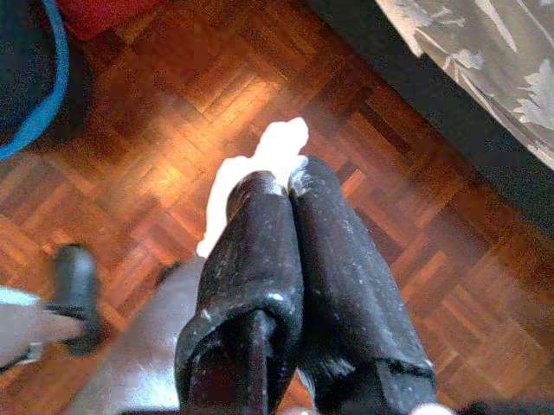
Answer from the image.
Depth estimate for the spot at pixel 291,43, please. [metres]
It's roughly 0.630 metres from the lens.

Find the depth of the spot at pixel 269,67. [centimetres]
I'd say 63.2 centimetres.

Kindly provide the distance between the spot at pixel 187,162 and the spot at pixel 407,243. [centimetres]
approx 45.7 centimetres

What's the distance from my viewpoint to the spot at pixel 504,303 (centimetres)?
71.5 centimetres from the camera.

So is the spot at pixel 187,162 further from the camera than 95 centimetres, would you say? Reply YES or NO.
NO

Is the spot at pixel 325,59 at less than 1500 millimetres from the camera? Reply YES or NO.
YES

